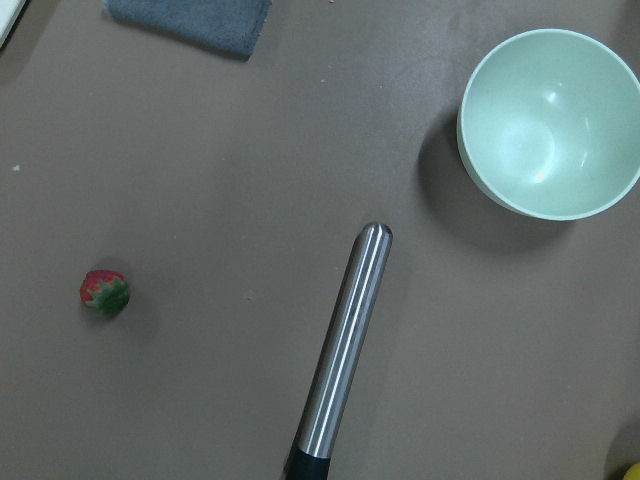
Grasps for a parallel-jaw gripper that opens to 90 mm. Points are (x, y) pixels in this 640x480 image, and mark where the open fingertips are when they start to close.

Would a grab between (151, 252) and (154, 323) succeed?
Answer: No

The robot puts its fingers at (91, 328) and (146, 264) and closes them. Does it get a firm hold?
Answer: Yes

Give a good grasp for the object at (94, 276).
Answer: [[110, 255], [113, 327]]

